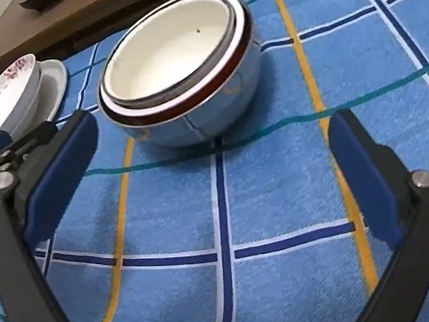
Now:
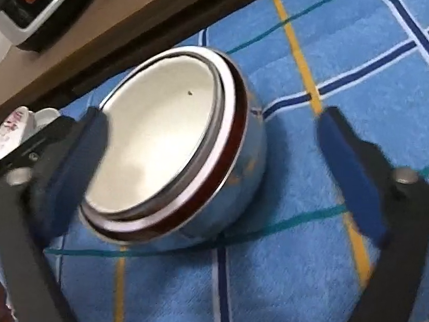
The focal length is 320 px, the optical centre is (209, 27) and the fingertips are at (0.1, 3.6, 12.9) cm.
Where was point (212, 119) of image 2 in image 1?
[222, 41]
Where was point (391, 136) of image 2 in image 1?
[355, 68]
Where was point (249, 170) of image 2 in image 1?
[246, 83]
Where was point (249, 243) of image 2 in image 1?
[243, 147]
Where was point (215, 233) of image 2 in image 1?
[214, 136]
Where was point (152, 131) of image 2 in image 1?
[162, 56]
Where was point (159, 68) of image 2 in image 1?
[178, 7]
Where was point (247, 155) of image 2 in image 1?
[246, 71]
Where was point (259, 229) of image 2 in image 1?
[251, 134]
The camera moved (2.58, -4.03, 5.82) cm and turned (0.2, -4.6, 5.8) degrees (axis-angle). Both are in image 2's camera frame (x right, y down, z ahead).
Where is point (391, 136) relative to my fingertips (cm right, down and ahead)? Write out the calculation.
Same point in image 1: (355, 68)
Lens distortion: too large to triangulate
Estimated depth ≈ 14.3 cm
Right of the camera ≈ 9.7 cm
Down from the camera ≈ 5.8 cm
Offset = (right, down, depth) − fingertips = (9.7, 5.8, 14.3) − (0.1, 3.6, 12.9) = (9.6, 2.2, 1.4) cm
Between the fingers? no
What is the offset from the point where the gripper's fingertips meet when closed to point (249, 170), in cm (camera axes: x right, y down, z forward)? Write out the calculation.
Same point in image 1: (246, 83)
Lens distortion: too large to triangulate
Estimated depth ≈ 13.4 cm
Right of the camera ≈ 1.8 cm
Down from the camera ≈ 6.5 cm
Offset = (right, down, depth) − fingertips = (1.8, 6.5, 13.4) − (0.1, 3.6, 12.9) = (1.7, 2.9, 0.5) cm
Between the fingers? no
